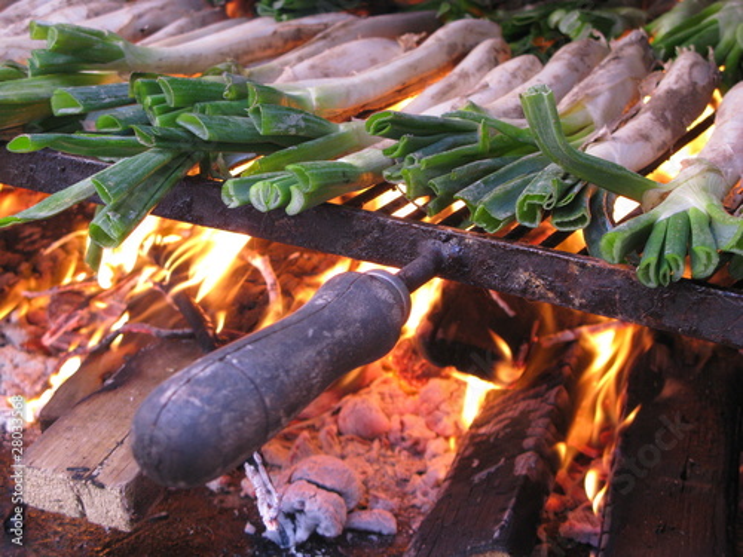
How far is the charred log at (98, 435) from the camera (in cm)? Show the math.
Edges: (159, 339), (105, 528)
Real span ≈ 12.2 cm
Span in the image = √((159 - 105)² + (528 - 339)²) = 197 px
Focal length ≈ 1120 px
Distance from the camera = focal length × real span / span in the image = 1120 × 12.2 / 197 = 69.4 cm
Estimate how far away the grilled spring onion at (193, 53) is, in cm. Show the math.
Edges: (32, 29), (346, 19)
Real span ≈ 23.6 cm
Span in the image = √((346 - 32)² + (29 - 19)²) = 314 px
Distance from the camera = focal length × real span / span in the image = 1120 × 23.6 / 314 = 84.2 cm
